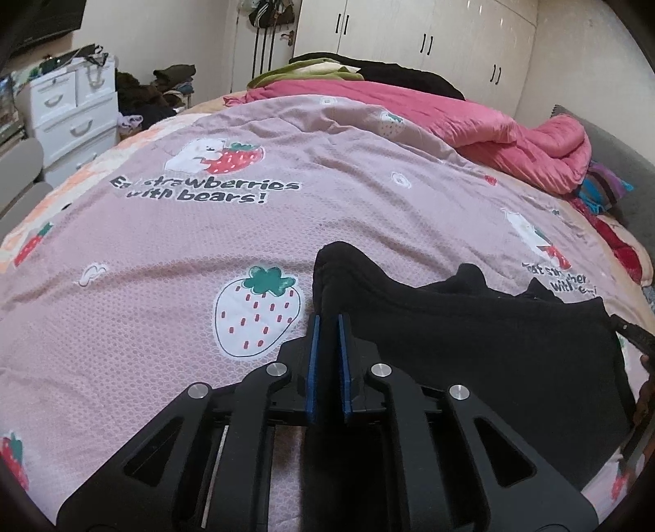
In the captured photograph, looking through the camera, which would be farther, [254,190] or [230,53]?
[230,53]

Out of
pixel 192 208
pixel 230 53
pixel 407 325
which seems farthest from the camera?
pixel 230 53

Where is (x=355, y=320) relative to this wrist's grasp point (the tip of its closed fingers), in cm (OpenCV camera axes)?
(1.7, 0.0, 1.1)

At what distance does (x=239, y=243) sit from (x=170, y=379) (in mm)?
123

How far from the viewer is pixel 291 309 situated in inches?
6.63

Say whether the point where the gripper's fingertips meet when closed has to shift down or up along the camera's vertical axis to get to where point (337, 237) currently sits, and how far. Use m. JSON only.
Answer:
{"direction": "up", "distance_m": 0.056}

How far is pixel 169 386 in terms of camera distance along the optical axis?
4.40 inches

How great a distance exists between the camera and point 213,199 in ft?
0.815

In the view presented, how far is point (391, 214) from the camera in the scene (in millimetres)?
269

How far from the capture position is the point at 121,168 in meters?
0.280

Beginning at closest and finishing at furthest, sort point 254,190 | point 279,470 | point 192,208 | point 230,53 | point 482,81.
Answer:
point 279,470 < point 192,208 < point 254,190 < point 482,81 < point 230,53

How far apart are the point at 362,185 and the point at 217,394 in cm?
28.9

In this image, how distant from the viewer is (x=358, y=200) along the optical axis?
280mm

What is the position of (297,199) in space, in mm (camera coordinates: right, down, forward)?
(-32, -67, 267)

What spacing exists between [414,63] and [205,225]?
8.359 ft

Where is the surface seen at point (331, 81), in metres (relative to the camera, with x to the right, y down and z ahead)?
(0.013, -0.588, 0.675)

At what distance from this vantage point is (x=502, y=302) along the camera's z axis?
0.177 m

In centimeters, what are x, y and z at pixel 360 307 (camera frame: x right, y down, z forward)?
(2.0, 2.8, 14.8)

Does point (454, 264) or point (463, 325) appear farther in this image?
point (454, 264)

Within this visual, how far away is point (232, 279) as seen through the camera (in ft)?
0.579

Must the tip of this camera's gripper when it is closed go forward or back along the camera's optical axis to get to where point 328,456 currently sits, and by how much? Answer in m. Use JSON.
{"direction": "back", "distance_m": 0.041}

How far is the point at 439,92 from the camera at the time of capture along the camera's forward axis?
71.7 centimetres

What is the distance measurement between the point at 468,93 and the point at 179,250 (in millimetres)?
2830

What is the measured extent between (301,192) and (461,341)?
22.2 centimetres

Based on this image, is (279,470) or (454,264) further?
(454,264)

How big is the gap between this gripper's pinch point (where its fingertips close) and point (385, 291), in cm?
4.9

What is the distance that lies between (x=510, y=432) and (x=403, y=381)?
39mm
